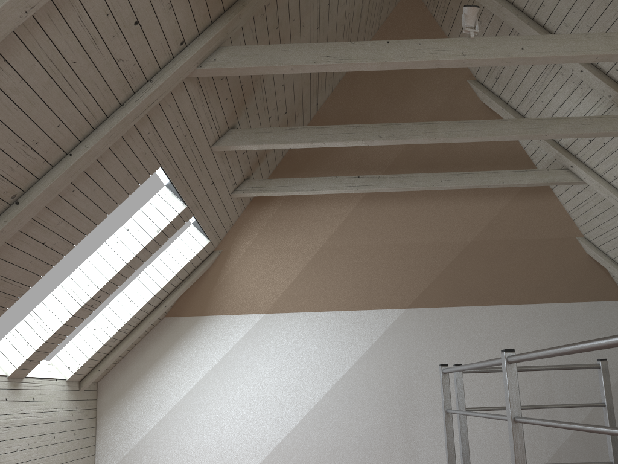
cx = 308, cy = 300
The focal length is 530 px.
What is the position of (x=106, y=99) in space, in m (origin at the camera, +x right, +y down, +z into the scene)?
(-0.66, -0.65, 1.73)

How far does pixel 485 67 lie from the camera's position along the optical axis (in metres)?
2.99

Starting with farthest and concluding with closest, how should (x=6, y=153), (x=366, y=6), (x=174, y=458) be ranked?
(x=174, y=458), (x=366, y=6), (x=6, y=153)

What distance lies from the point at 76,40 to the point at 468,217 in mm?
2653

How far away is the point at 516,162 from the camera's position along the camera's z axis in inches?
132

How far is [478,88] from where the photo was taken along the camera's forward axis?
3.11 metres

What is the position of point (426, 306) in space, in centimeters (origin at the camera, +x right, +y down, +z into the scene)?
(84, 4, 379)

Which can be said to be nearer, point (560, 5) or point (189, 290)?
point (560, 5)

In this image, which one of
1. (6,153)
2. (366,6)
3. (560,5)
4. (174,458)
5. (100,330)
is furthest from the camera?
(174,458)

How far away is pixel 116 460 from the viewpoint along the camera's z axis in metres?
3.63

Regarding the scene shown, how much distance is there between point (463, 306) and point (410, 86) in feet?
5.08

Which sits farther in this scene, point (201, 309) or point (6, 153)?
point (201, 309)

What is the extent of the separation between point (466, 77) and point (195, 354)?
250cm

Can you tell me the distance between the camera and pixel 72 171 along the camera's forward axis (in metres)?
1.79

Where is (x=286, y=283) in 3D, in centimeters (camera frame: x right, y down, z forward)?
(-16, -13, 369)

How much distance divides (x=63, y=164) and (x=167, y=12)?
59cm

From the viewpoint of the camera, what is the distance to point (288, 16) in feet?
7.17

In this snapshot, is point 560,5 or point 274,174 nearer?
point 560,5

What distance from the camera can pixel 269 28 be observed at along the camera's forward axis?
2.15m

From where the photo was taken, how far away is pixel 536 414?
366 centimetres

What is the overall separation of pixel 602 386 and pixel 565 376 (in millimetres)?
1449

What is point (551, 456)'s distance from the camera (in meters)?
3.61

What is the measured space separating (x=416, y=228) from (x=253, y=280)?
116cm
